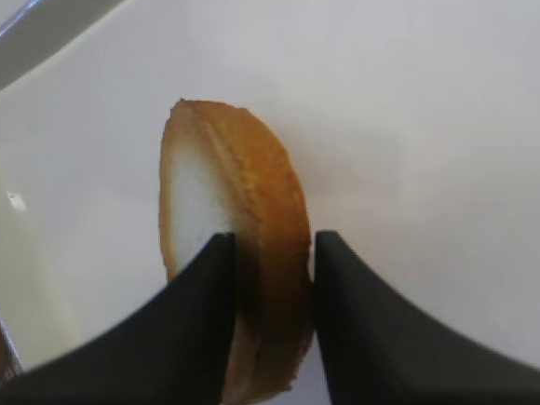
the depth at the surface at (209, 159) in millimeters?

121 millimeters

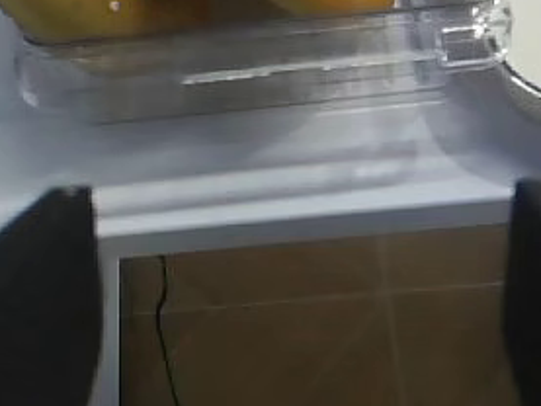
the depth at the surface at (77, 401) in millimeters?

116 millimeters

